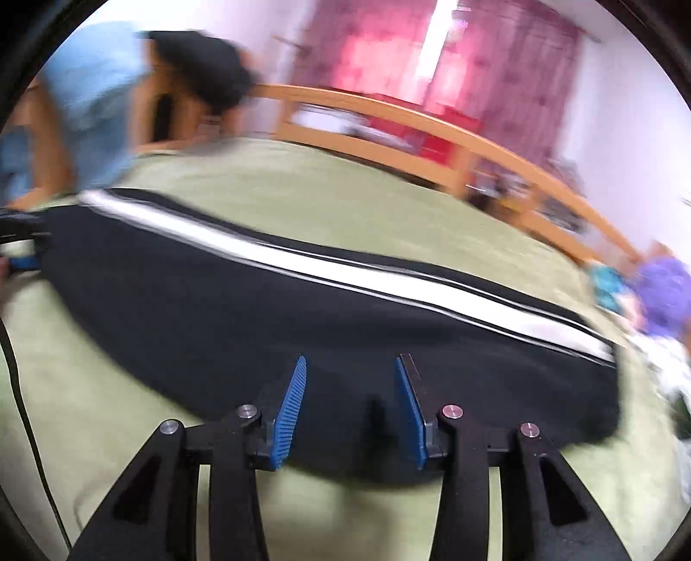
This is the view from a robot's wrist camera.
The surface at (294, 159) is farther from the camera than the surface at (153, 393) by 57 centimeters.
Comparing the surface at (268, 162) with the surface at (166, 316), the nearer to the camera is the surface at (166, 316).
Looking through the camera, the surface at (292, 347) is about 20 centimeters away.
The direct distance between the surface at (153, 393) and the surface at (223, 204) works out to 36 centimeters.
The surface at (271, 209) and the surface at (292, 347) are 32 centimeters apart.
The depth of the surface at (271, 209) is 44 centimeters.
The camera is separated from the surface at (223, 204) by 41 centimeters.
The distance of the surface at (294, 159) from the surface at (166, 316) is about 68 centimeters.
